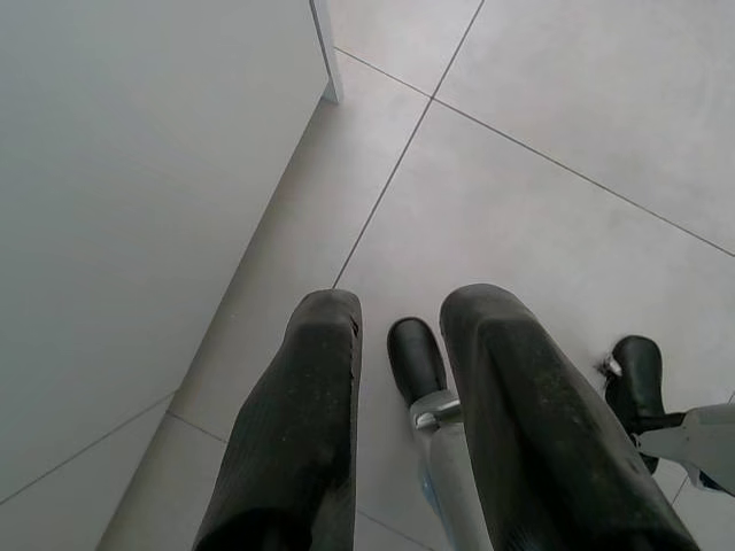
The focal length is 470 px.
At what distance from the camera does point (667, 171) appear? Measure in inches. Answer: Roughly 26.1 in.
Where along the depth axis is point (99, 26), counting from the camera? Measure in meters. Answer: I'd say 0.211 m.
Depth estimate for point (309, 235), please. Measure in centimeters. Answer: I'd say 67.0 cm.
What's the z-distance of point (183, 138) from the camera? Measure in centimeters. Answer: About 32.5 cm.
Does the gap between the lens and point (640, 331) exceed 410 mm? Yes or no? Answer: Yes
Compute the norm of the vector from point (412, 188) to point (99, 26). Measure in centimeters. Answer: Close to 49.4 cm.
